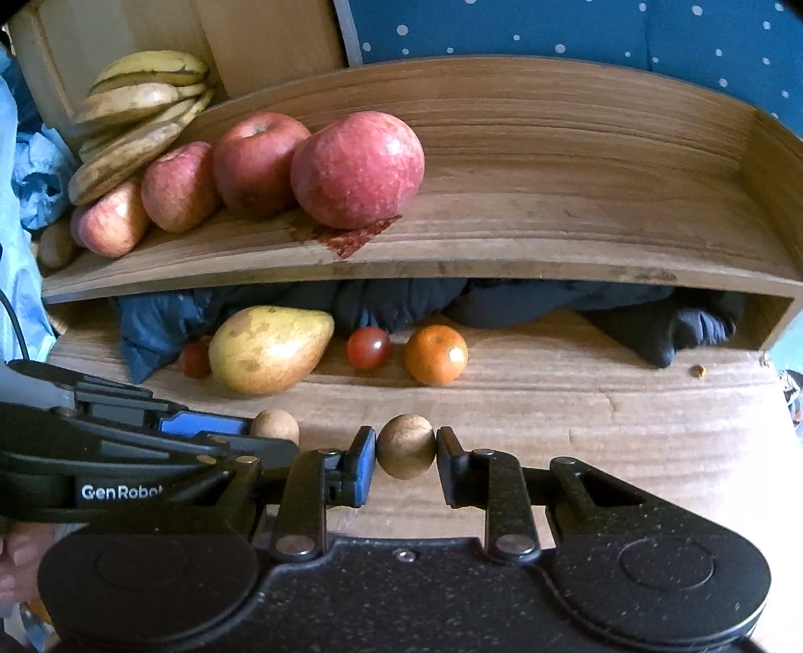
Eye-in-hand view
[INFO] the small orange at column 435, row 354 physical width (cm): 3
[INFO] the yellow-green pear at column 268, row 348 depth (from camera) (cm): 19
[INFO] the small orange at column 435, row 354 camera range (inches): 8
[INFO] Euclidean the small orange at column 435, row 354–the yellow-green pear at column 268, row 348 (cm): 9
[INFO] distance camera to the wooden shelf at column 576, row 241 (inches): 6
